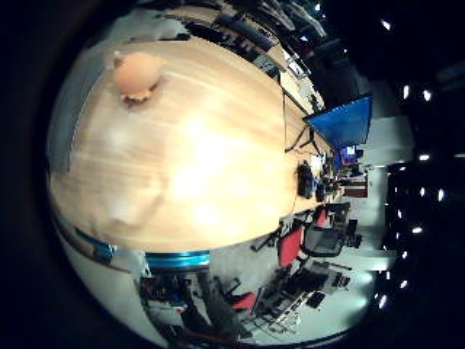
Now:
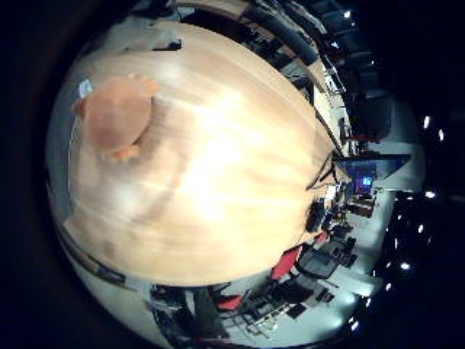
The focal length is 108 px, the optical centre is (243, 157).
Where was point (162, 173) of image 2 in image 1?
[166, 114]
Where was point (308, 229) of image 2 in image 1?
[300, 192]
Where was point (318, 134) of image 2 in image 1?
[290, 108]
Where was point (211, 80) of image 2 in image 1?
[198, 64]
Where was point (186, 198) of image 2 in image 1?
[183, 133]
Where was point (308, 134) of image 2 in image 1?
[278, 102]
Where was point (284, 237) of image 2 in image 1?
[276, 191]
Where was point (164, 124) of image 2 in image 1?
[170, 85]
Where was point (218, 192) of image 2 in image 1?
[208, 131]
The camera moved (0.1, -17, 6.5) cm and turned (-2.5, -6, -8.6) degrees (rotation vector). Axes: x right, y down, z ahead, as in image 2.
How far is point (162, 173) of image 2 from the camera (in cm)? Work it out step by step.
Match in image 1: (166, 114)
Lens distortion: too large to triangulate
Estimated depth: about 16.7 cm
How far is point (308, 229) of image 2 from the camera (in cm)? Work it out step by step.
Match in image 1: (300, 192)
Lens distortion: too large to triangulate
Estimated depth: about 48.4 cm
